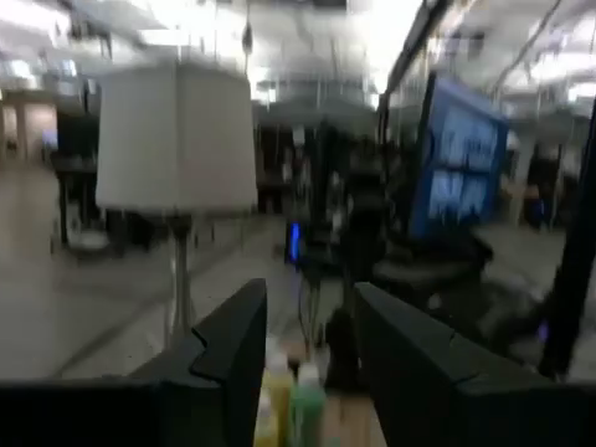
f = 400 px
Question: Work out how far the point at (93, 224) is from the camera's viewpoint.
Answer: approximately 4348mm

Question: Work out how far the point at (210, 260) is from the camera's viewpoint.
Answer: approximately 4383mm

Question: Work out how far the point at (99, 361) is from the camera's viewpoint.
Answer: approximately 2285mm

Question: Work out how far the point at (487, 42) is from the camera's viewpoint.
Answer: approximately 4569mm

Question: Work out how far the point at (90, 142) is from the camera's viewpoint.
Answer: approximately 3786mm

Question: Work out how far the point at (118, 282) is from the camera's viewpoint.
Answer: approximately 3512mm

